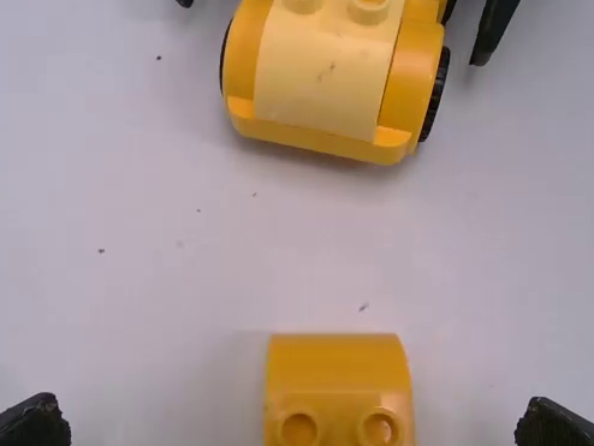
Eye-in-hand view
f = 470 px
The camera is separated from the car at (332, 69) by 11.8 cm.
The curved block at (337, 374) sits 10.1 cm from the camera.
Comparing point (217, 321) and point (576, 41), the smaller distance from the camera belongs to point (217, 321).
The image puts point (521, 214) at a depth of 13.8 cm.
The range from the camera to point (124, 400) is 11.8 cm.
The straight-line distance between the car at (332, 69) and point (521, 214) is 7.0 cm.
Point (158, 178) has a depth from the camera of 14.5 cm.
